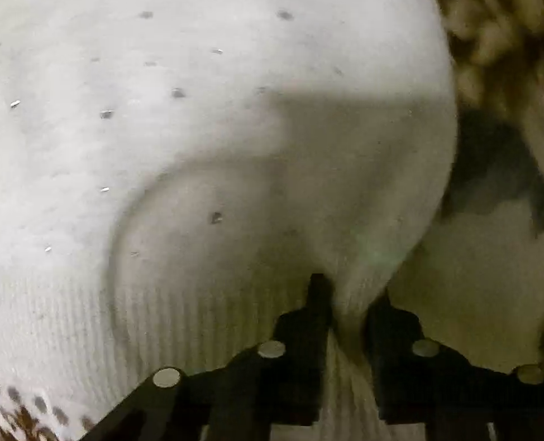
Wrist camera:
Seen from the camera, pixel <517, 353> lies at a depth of 11 cm.
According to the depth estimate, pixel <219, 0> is 11 cm from the camera.
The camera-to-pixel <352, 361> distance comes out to 10 cm.
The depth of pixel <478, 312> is 11 cm.
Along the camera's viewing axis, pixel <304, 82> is 11 cm out.
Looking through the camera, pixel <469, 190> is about 11 cm away.
